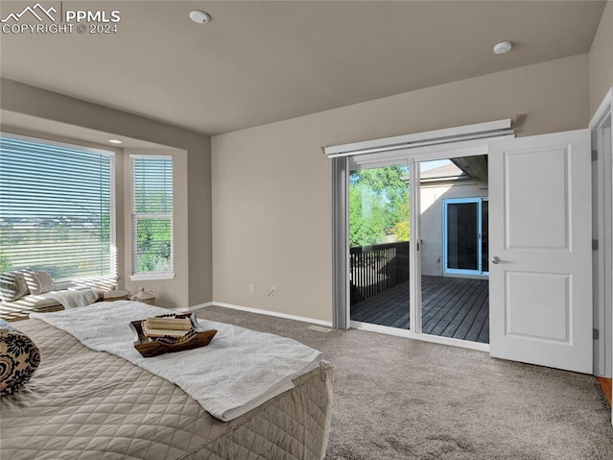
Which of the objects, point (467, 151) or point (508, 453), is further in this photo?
point (467, 151)

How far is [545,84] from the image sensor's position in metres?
3.07

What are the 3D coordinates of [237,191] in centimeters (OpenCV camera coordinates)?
(-104, -58, 517)

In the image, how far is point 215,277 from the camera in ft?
17.9

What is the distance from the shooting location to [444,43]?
2759 mm

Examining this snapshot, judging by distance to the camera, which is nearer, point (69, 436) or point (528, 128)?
point (69, 436)

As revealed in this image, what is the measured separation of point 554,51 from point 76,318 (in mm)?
4057

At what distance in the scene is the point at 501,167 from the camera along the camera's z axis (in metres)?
3.12

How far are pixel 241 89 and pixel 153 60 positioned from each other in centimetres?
91

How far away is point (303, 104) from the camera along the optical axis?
13.3 ft

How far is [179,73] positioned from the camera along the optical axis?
3.22 metres

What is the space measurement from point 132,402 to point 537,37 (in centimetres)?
349

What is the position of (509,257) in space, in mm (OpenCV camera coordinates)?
(1825, 250, 3089)

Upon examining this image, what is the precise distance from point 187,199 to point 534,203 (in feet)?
14.1

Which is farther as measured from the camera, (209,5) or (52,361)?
(209,5)

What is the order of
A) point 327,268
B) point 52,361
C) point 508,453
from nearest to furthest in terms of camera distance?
point 52,361 < point 508,453 < point 327,268

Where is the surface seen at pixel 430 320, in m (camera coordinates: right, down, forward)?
(1.36, 0.99, 3.79)

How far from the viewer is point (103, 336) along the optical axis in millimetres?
1720

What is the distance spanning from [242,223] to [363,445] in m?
3.71

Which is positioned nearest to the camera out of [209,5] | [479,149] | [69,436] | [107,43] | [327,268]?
[69,436]

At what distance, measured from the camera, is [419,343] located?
3584mm

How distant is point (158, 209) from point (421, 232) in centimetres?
370

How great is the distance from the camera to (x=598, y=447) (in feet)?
6.10
